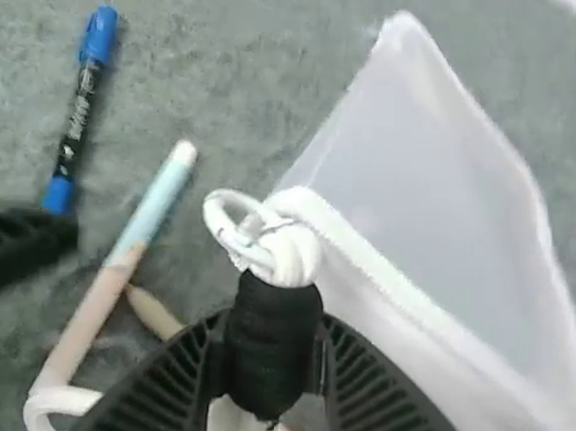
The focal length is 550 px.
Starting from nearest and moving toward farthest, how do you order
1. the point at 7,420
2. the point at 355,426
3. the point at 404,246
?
the point at 355,426 < the point at 7,420 < the point at 404,246

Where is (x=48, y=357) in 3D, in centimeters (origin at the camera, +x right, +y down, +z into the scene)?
(-10.4, 6.2, 24.2)

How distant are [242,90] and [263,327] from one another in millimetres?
224

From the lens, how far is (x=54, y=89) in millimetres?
303

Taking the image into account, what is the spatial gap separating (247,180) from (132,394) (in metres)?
0.20

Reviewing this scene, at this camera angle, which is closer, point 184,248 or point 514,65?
point 184,248

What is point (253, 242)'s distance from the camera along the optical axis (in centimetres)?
12.7

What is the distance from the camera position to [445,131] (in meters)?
0.33

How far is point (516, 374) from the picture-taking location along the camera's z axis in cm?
27.1

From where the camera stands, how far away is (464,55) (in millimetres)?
364

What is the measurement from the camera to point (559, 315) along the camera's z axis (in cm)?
29.1

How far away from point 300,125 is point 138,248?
116 millimetres

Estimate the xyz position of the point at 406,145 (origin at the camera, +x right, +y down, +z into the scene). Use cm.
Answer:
(7.0, -4.1, 32.6)

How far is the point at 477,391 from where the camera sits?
0.856 ft

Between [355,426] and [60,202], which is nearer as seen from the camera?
[355,426]

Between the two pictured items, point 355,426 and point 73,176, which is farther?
point 73,176

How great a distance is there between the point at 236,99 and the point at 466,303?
17.0 cm

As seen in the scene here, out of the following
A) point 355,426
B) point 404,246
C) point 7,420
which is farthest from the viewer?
point 404,246

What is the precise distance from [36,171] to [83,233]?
4.2 cm

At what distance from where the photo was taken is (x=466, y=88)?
1.154 feet

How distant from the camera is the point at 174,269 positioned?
26.8 cm

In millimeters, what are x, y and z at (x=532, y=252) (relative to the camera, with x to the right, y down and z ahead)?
(137, 21, 307)

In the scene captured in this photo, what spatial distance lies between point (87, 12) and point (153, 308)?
0.19m
